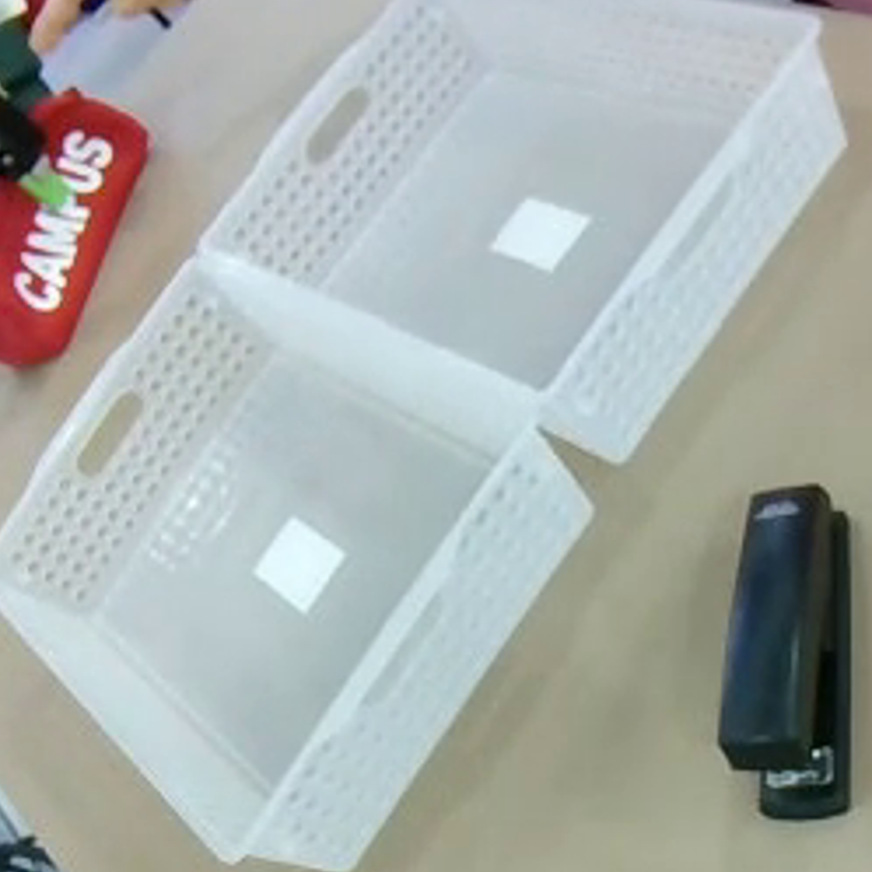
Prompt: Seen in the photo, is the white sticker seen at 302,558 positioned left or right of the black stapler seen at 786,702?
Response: Left.

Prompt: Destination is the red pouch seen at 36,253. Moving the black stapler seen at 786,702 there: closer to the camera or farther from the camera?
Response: Farther.

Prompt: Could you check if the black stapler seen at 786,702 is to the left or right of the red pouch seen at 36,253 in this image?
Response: Right.

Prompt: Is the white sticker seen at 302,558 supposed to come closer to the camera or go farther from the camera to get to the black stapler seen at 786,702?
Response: Closer.

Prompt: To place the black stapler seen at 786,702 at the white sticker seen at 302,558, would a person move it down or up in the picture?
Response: Up.

